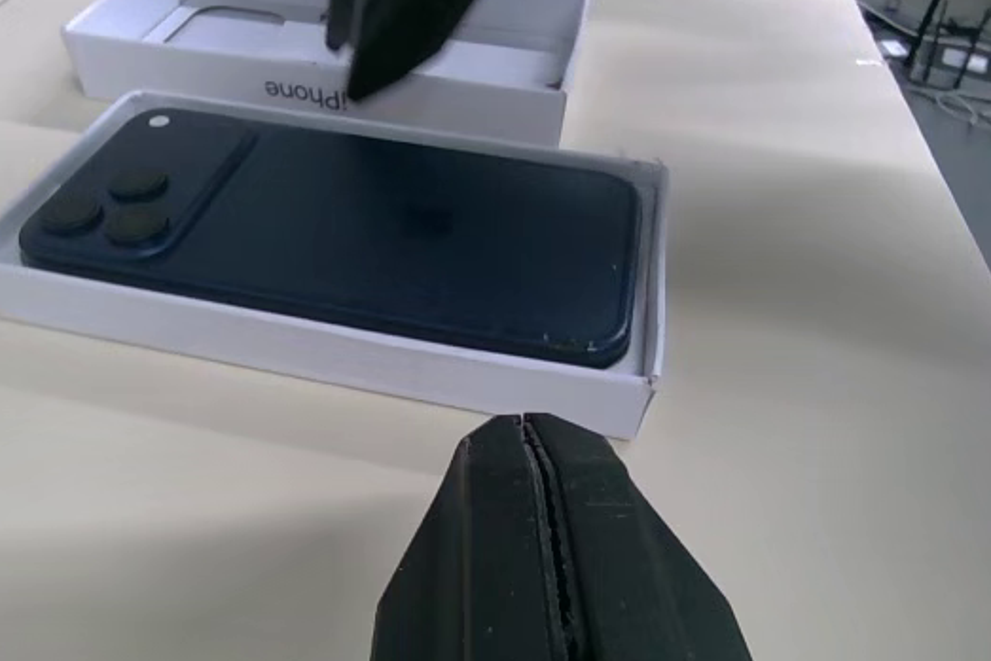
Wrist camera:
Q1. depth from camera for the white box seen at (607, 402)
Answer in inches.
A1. 6.6 inches.

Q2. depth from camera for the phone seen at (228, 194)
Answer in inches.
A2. 7.8 inches.

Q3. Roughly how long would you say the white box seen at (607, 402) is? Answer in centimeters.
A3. 16.9 centimeters.

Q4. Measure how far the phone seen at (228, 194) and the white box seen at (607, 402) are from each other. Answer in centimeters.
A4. 11.3 centimeters.

